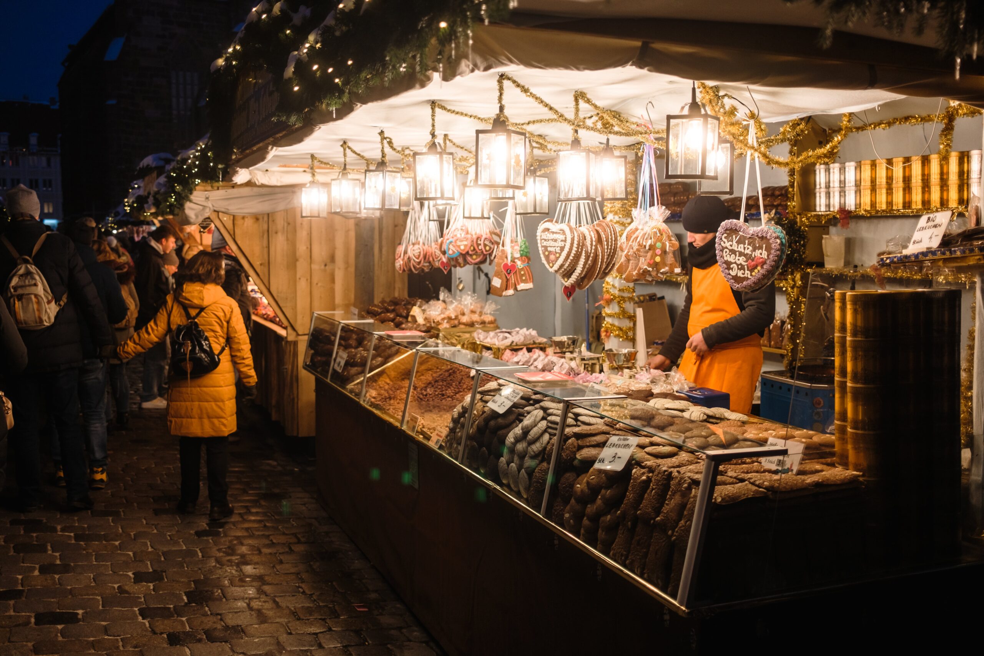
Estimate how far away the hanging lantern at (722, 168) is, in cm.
480.5
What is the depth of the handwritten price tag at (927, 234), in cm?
368.2
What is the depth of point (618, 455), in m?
2.924
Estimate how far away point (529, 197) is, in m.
6.715
